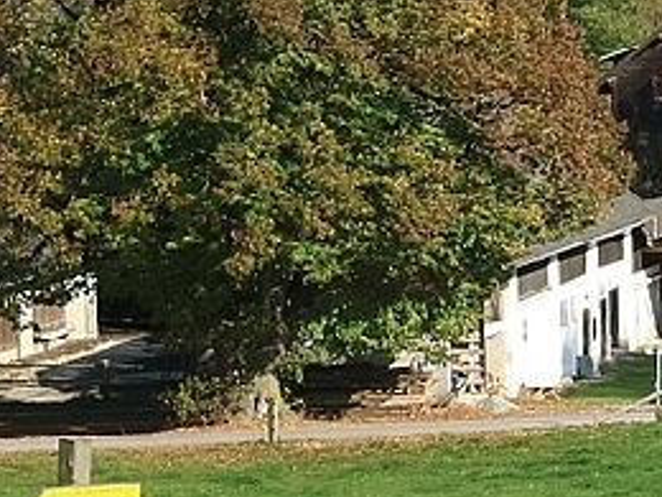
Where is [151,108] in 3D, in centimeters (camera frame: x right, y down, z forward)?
(-237, -191, 5061)

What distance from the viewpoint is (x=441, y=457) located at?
161 feet

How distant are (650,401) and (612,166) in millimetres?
4620

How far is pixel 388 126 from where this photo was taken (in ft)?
170

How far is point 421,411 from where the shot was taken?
182 feet

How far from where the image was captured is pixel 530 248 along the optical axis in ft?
184

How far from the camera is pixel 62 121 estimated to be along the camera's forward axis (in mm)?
51591

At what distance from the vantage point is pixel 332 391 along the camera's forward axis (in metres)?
57.6

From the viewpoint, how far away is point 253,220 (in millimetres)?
50222

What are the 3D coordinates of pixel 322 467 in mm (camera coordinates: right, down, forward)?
(-93, 2904, 48660)

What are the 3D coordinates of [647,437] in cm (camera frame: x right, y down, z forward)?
(423, 255, 4882)

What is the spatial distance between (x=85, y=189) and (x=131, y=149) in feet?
3.30

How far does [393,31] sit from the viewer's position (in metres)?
51.2

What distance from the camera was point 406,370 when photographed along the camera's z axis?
57975 millimetres

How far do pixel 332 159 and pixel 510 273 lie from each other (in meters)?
4.58
